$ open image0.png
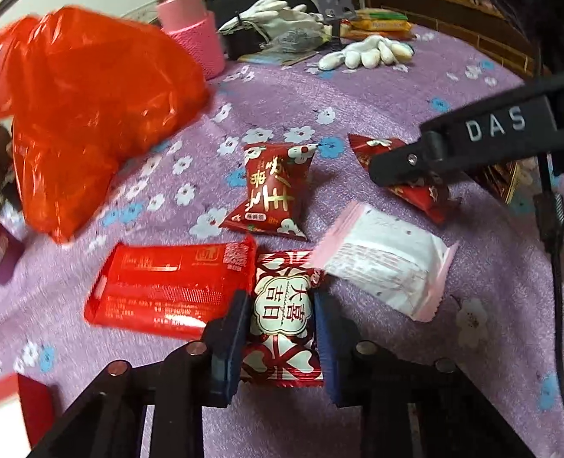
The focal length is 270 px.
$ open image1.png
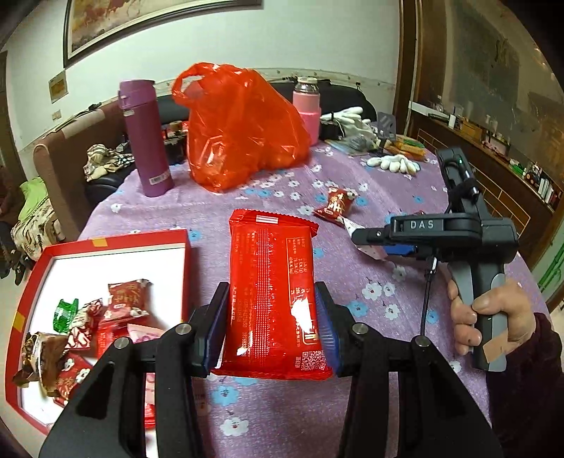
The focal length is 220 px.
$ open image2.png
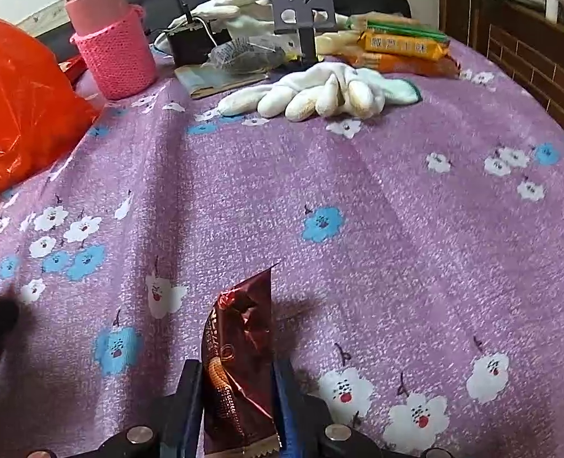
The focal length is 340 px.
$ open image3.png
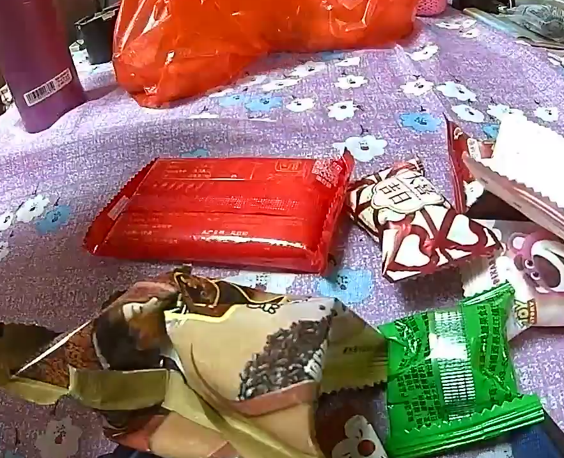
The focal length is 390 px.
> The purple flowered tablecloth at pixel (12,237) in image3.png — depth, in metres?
Estimated at 0.194 m.
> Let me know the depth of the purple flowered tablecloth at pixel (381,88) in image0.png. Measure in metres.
That's 0.245 m.
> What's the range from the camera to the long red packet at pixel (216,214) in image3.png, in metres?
Roughly 0.152 m.
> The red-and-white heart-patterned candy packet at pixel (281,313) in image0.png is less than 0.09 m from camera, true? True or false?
false
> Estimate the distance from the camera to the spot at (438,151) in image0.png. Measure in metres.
It's 0.074 m away.
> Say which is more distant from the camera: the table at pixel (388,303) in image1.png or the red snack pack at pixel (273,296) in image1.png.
Probably the table.
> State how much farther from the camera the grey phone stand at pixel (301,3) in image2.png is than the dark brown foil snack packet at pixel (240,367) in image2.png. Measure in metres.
Just about 0.169 m.
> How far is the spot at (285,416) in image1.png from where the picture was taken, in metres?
The spot at (285,416) in image1.png sits about 0.125 m away.
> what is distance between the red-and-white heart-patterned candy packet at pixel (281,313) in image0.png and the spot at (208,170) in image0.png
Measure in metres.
Estimated: 0.136 m.
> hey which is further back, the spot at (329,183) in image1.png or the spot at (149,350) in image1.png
I think the spot at (329,183) in image1.png.
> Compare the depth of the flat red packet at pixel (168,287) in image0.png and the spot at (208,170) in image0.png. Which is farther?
The spot at (208,170) in image0.png sits farther back.
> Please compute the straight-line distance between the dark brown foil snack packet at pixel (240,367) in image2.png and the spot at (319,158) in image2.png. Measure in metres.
Around 0.144 m.
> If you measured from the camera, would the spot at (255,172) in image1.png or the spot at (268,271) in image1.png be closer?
The spot at (268,271) in image1.png is the nearer one.
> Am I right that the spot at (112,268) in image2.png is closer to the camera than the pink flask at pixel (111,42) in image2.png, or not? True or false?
true
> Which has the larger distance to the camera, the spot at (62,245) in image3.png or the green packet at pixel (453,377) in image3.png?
I'd go with the spot at (62,245) in image3.png.
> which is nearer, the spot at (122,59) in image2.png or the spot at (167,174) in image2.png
The nearer one is the spot at (167,174) in image2.png.
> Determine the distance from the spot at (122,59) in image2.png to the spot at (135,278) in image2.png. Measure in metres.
Just about 0.306 m.
